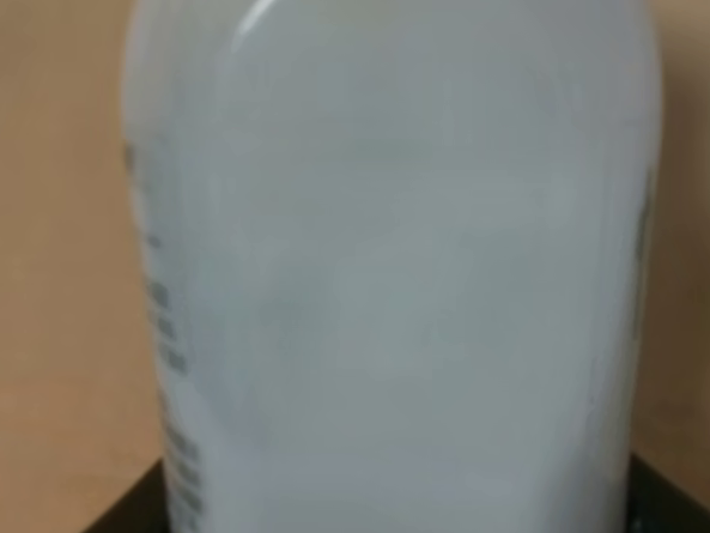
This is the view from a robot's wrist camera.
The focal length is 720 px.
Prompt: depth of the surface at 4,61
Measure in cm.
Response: 18.9

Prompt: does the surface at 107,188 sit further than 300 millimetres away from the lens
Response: no

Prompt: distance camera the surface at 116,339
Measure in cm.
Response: 18.8

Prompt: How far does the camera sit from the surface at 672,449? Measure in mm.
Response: 109

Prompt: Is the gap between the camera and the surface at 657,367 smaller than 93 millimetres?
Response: no

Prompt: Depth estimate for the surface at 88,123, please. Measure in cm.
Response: 18.9

